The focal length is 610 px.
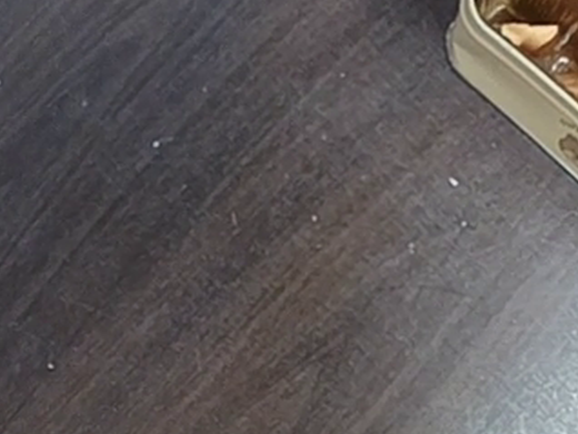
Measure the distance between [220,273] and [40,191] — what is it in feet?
0.36

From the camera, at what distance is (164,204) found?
30.8 cm

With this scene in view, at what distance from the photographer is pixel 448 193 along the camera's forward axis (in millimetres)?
296

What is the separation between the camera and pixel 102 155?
1.029 feet

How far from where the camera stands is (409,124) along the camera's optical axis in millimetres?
301

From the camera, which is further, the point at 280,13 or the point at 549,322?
the point at 280,13

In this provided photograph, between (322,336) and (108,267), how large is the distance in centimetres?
11.5

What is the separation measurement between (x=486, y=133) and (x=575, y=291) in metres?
0.09

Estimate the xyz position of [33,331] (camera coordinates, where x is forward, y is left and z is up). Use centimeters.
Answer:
(30.7, 13.8, -6.1)

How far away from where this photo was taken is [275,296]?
298mm

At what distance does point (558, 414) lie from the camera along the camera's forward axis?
278 millimetres

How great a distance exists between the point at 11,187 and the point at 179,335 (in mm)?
125

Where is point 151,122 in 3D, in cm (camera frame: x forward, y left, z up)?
(31.3, 7.2, 4.9)

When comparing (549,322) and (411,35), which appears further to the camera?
(411,35)

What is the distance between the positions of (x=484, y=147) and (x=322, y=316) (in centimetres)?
11.7

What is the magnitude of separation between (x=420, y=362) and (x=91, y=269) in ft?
0.57

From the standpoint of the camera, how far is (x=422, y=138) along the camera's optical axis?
30.0cm

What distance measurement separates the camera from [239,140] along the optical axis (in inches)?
12.12

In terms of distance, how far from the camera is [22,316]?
1.013 feet

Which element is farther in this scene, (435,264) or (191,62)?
(191,62)

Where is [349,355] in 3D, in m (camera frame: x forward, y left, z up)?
(0.292, -0.029, -0.067)
